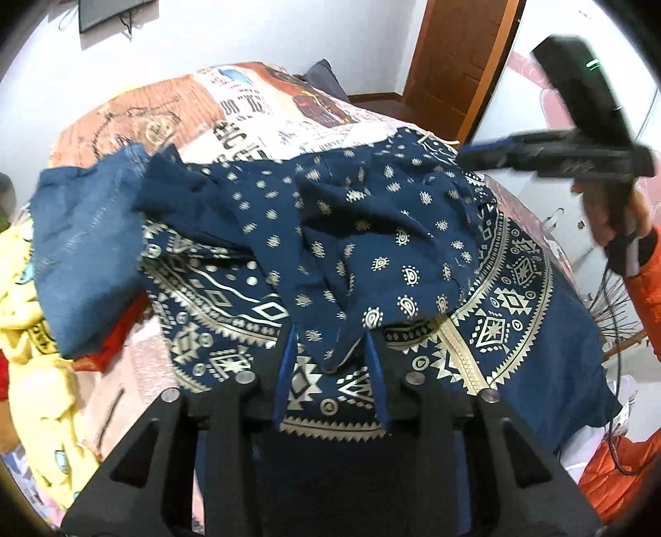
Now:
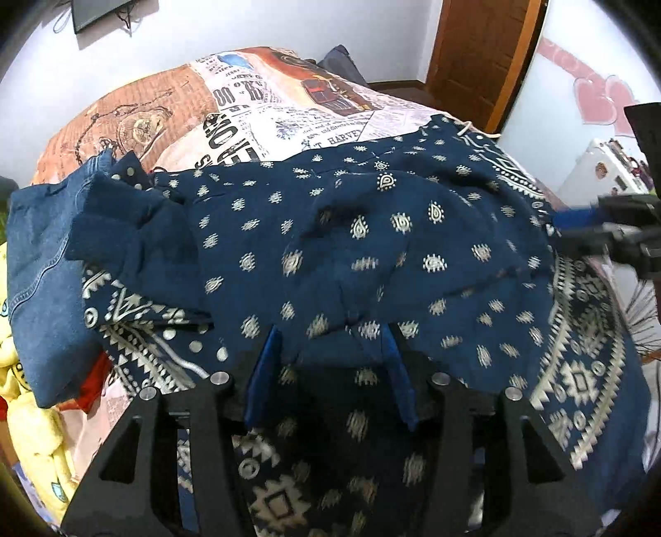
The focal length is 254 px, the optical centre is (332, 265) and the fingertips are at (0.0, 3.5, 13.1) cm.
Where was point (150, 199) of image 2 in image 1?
[196, 176]
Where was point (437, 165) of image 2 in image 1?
[398, 160]
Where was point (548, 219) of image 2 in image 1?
[487, 200]
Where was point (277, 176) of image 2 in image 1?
[286, 168]
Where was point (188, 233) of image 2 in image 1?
[225, 201]
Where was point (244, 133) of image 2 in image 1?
[253, 138]
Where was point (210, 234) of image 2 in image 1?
[243, 202]
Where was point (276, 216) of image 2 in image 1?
[289, 191]
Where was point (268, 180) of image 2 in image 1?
[280, 170]
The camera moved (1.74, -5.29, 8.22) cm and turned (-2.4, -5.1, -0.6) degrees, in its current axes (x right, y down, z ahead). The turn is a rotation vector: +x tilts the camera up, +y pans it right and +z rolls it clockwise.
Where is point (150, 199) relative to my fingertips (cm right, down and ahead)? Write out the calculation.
Same point in image 1: (196, 176)
Lens distortion: too large to triangulate
Estimated depth ~ 14.8 cm
Right of the camera ~ -13.5 cm
Down from the camera ~ -4.9 cm
From the fingertips = (right, down, depth) - fingertips = (-13.5, -4.9, 14.8) - (0.0, 3.5, 13.1) = (-13.5, -8.4, 1.7) cm
If I closed now, would that point be between the fingertips? no
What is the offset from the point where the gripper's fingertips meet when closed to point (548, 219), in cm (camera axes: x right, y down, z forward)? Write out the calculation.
Same point in image 1: (487, 200)
Lens distortion: too large to triangulate
Estimated depth ~ 19.0 cm
Right of the camera ~ 22.5 cm
Down from the camera ~ -4.8 cm
From the fingertips = (right, down, depth) - fingertips = (22.5, -4.8, 19.0) - (0.0, 3.5, 13.1) = (22.5, -8.3, 5.9) cm
If I closed now, would that point be between the fingertips? no
